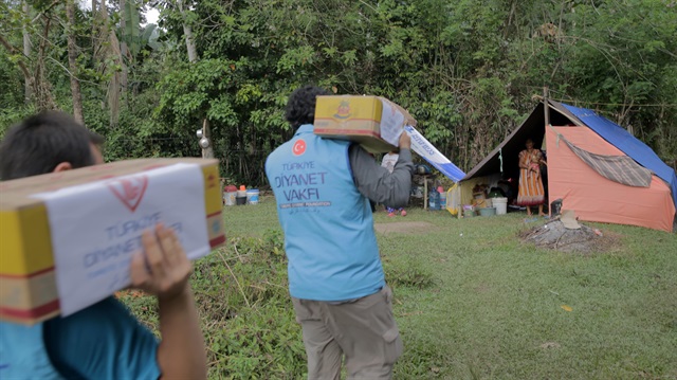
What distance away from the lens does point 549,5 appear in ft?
41.3

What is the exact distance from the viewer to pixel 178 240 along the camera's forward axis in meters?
1.08

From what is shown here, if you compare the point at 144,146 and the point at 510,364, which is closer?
the point at 510,364

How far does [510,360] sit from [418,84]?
9812mm

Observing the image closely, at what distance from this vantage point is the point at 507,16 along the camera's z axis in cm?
1264

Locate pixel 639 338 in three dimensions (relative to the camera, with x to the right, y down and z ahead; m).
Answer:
(2.41, 1.19, 4.36)

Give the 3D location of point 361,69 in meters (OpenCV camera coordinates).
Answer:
(0.56, -2.95, 13.28)

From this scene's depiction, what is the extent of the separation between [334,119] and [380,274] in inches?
29.4

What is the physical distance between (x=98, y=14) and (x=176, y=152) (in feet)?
14.0

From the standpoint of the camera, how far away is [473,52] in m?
12.6

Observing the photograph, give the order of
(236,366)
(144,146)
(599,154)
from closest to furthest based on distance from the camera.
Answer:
(236,366)
(599,154)
(144,146)

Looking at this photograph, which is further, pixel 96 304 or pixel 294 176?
pixel 294 176

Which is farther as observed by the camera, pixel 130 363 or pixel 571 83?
pixel 571 83

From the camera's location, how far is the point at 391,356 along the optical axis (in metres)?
2.47

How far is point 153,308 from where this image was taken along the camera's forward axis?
444 centimetres

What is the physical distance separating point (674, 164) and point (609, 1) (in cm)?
436

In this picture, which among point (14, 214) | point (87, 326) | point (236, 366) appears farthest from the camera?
point (236, 366)

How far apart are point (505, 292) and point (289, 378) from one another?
114 inches

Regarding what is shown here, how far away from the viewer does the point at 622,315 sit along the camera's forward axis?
16.0 ft

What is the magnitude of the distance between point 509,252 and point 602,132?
11.5ft

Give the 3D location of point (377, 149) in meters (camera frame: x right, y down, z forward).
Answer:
(0.19, -0.20, 2.69)

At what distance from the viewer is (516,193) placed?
11664mm

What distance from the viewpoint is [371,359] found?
246 centimetres
